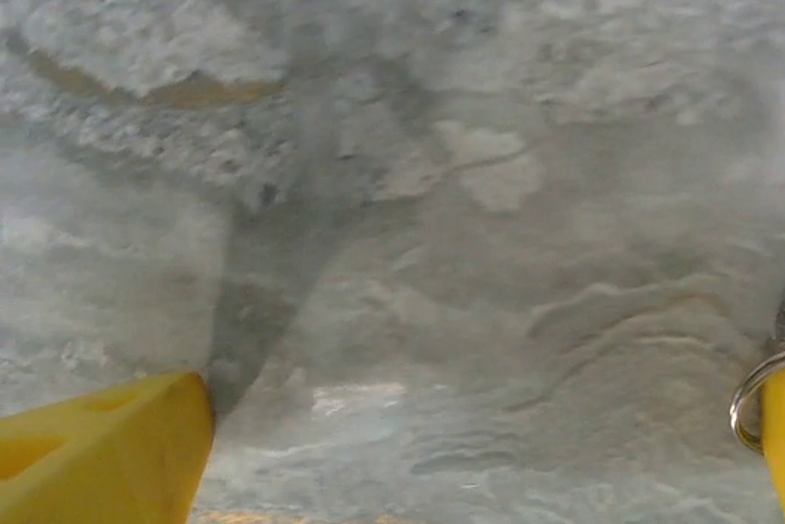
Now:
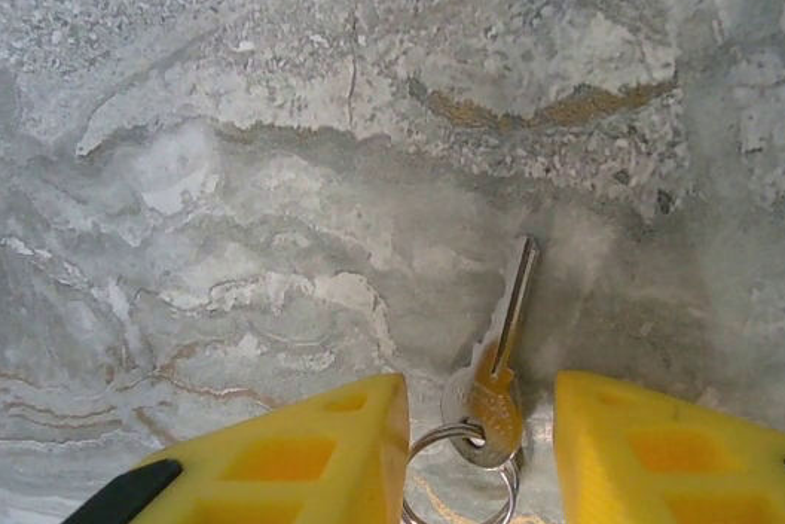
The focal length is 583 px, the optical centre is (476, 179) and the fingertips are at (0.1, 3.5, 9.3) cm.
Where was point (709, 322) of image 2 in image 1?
[301, 308]
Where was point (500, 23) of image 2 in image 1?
out of view
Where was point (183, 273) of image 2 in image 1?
out of view
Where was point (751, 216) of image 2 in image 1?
[342, 215]
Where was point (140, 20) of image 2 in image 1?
out of view
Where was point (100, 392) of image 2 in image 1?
out of view
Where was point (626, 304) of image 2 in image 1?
[228, 288]
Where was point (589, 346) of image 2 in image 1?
[190, 327]
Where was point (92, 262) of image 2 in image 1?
out of view
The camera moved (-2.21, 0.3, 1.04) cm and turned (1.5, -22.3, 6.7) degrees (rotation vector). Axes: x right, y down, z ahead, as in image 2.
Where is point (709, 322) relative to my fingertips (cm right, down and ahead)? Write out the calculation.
Same point in image 1: (301, 308)
Lens distortion: small
Without the rotation = (301, 308) rotated by (-1.5, 22.3, -6.7) degrees = (549, 326)
Parallax in x = 549 - 709 = -160 px
Pixels from centre = 549 - 476 = 73 px
Depth = (focal length × move right - pixels from centre × move ahead) / parallax = (583 × (-2.21) - 73 × 1.04) / (-160) = (-1288.43 - 75.92) / (-160) = -1364.35 / (-160) = 8.5 cm
Right of the camera = (x - centre x) × depth / focal length = (709 - 476) × 8.5 / 583 = 3.4 cm
Down from the camera = (y - centre y) × depth / focal length = (322 - 179) × 8.5 / 583 = 2.1 cm
Offset = (right, down, depth) - fingertips = (3.4, 2.1, 8.5) - (0.1, 3.5, 9.3) = (3.3, -1.4, -0.8) cm
Is that point where the fingertips would close? maybe
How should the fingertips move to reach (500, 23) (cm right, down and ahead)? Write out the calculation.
Same point in image 1: out of view, so can't triangulate
Estimated depth ≈ 8.6 cm
Right of the camera = (x - centre x) × depth / focal length = (500 - 476) × 8.6 / 583 = 0.4 cm
Down from the camera = (y - centre y) × depth / focal length = (23 - 179) × 8.6 / 583 = -2.3 cm
Offset = (right, down, depth) - fingertips = (0.4, -2.3, 8.6) - (0.1, 3.5, 9.3) = (0.3, -5.8, -0.7) cm
Is that point where the fingertips would close? no
